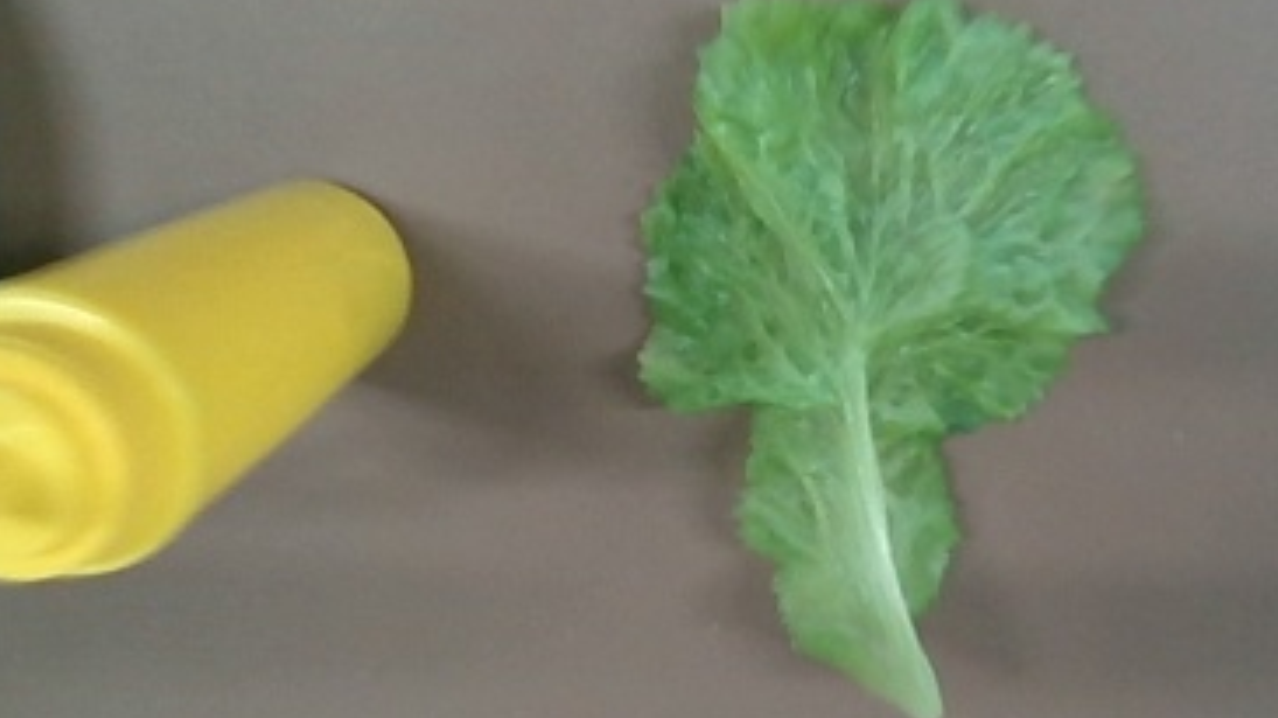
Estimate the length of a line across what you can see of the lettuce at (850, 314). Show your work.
Real span ≈ 13.8 cm
Edge pixels: (753, 547), (976, 14)
Span in the image = √((976 - 753)² + (547 - 14)²) = 578 px
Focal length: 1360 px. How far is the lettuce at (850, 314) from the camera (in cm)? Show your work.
Depth = focal length · real span / span in the image = 1360 · 13.8 / 578 = 32.5 cm
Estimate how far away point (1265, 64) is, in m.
0.32
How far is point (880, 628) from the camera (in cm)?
33.4
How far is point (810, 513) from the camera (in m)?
0.34
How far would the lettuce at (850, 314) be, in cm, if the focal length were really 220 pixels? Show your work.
Depth = focal length · real span / span in the image = 220 · 13.8 / 578 = 5.3 cm
